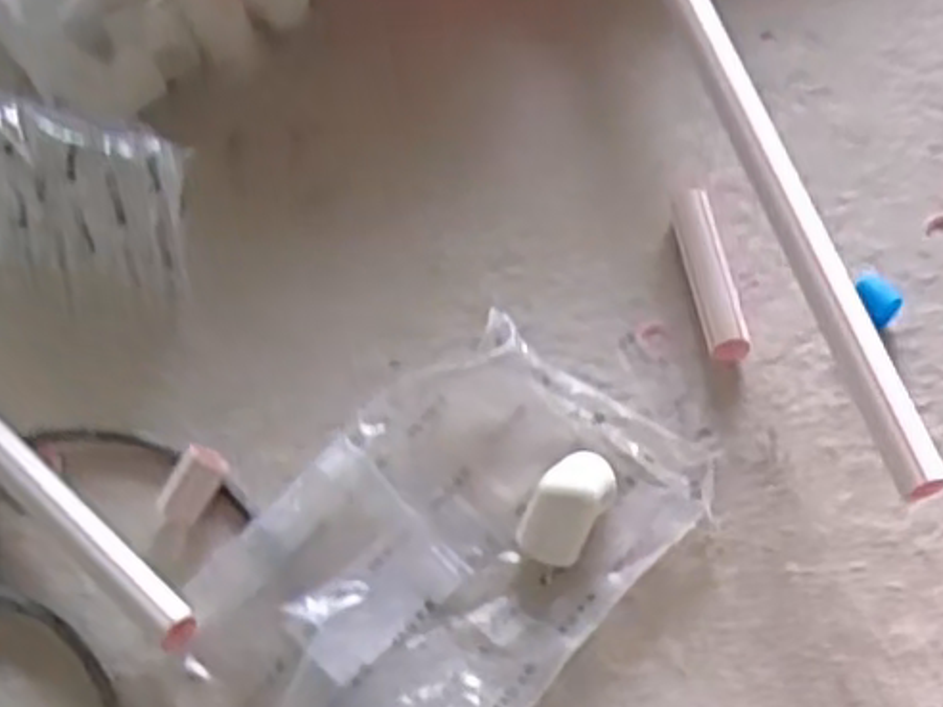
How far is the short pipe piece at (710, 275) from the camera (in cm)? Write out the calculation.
Edge pixels: (685, 189), (734, 363)
True size: about 9.0 cm
Apparent size = sqrt((734 - 685)^2 + (363 - 189)^2) = 181 px
Focal length: about 1190 px
Distance = focal length * true size / apparent size = 1190 * 9.0 / 181 = 59.2 cm
